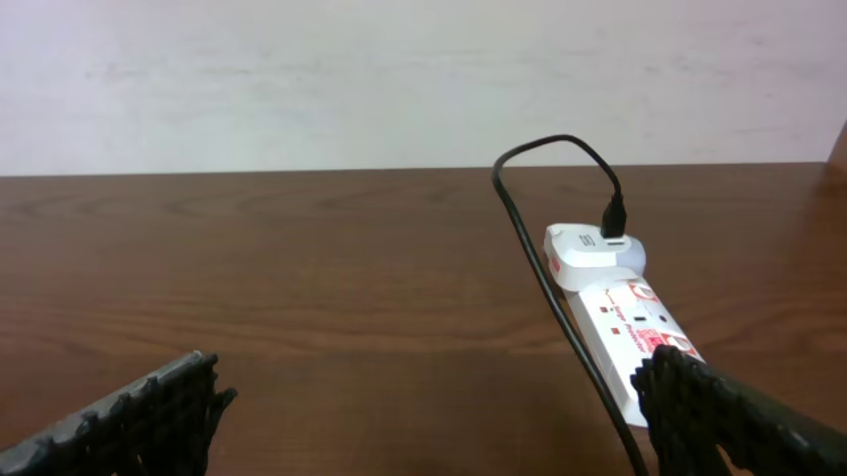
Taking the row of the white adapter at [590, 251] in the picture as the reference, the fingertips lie below it.
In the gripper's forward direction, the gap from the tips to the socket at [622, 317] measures 19.0cm.
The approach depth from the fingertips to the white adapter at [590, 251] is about 23.0cm.
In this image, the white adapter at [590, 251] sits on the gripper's right.
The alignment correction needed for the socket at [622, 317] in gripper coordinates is 14.8cm to the right and 11.4cm down.
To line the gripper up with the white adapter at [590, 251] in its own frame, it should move 13.3cm to the right and 8.0cm down.
